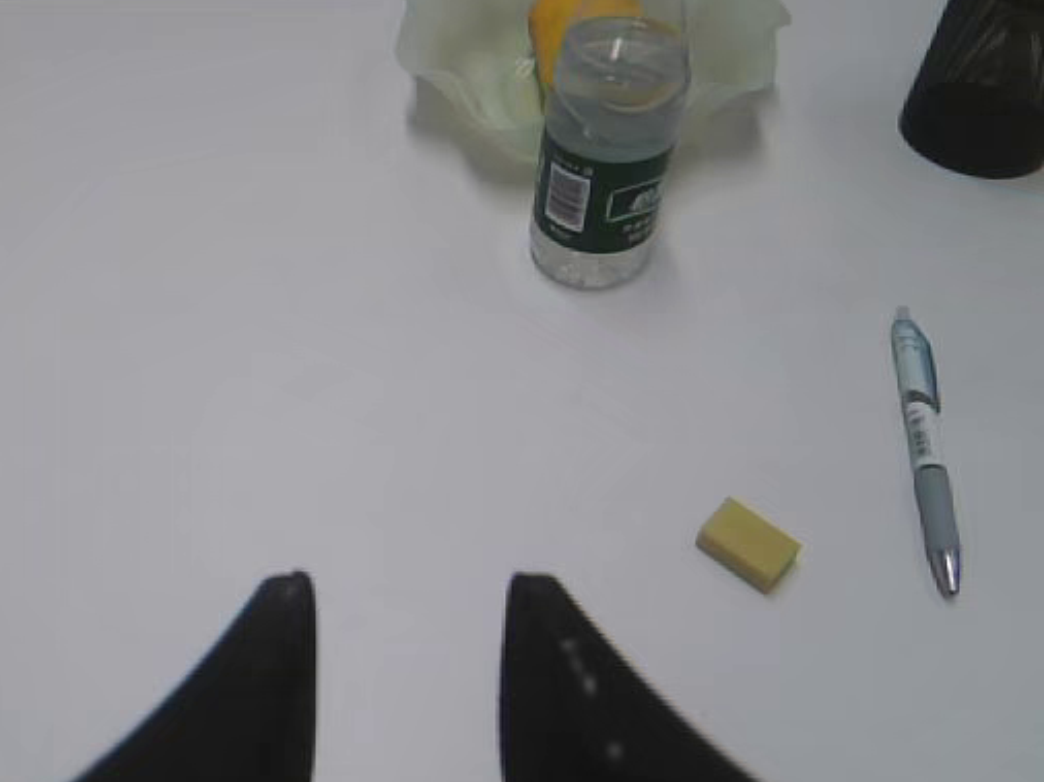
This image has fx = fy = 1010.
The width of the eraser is 23 millimeters.
